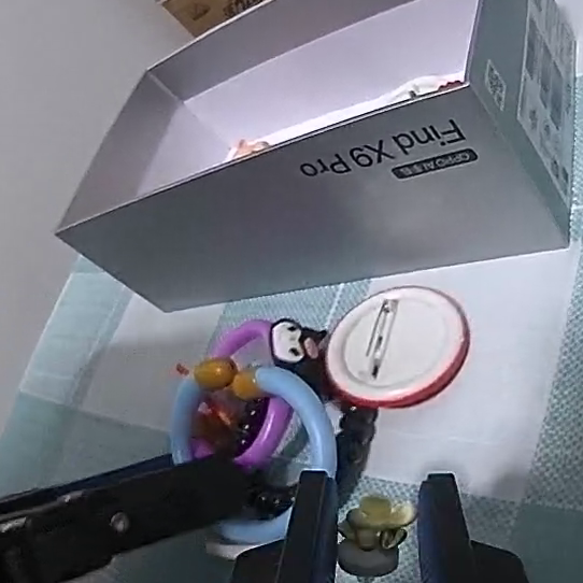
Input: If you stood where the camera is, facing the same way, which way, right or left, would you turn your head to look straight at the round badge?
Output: Right.
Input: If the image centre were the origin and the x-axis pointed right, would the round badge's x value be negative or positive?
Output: Positive.
